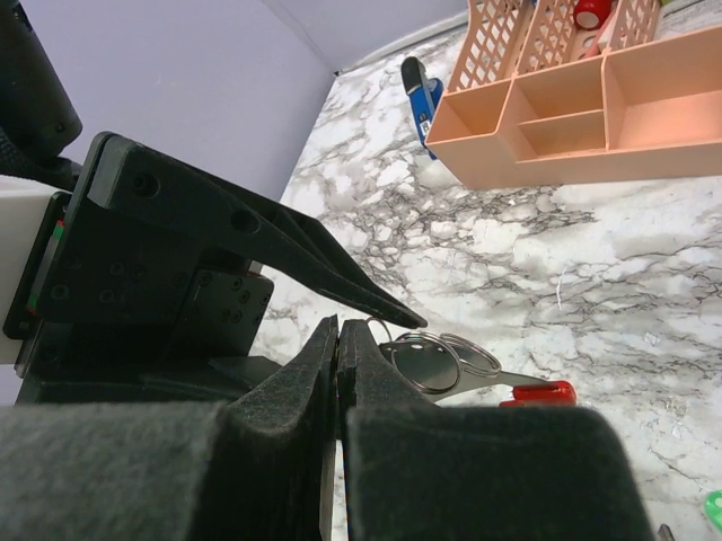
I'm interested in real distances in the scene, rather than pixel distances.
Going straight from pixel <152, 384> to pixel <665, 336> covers 339 millimeters.
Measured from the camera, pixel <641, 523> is 29 millimeters away.
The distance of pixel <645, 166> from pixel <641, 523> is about 410 millimeters.
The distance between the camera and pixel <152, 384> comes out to 147 millimeters.
